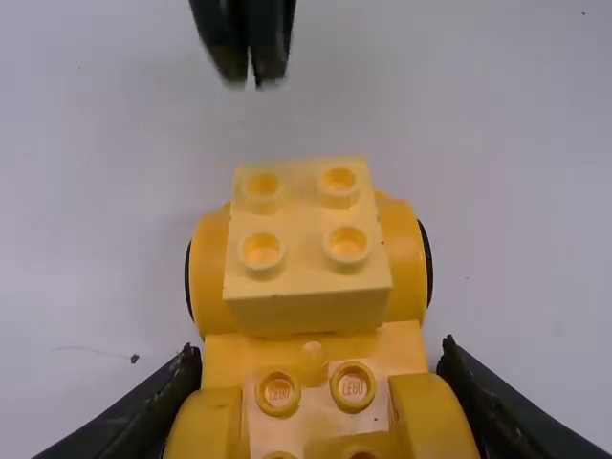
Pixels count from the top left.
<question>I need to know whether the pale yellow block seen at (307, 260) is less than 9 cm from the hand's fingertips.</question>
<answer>Yes.</answer>
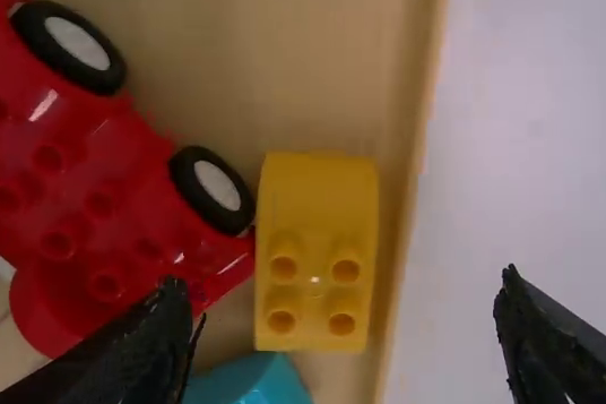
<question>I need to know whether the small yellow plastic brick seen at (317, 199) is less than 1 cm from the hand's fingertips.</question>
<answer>No.</answer>
